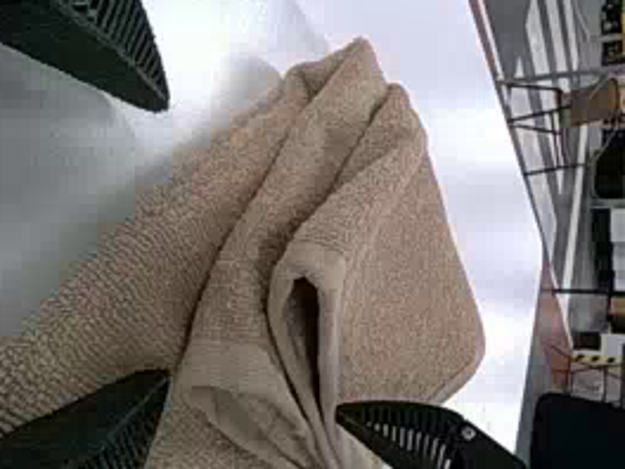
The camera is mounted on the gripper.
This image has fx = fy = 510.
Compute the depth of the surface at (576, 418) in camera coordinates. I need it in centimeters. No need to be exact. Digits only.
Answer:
381
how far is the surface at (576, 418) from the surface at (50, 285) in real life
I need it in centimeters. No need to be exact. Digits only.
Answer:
447
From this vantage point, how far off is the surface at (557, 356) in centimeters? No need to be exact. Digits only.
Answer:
510
